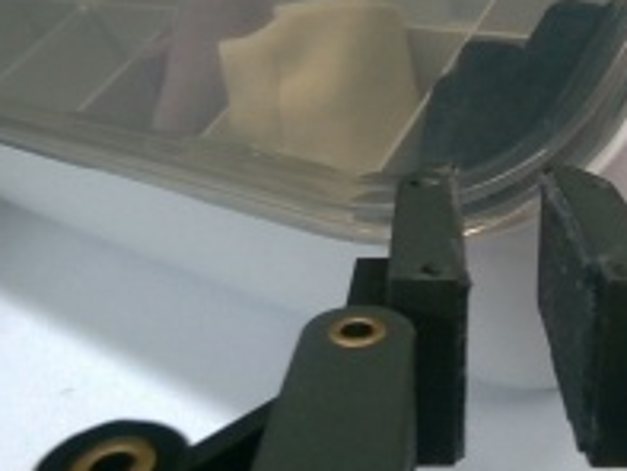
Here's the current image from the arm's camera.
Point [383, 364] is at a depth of 2.6 inches.
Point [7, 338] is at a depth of 10.9 inches.
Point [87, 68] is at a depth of 11.0 inches.
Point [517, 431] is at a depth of 6.5 inches.
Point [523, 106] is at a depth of 5.3 inches.
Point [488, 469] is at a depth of 6.5 inches.
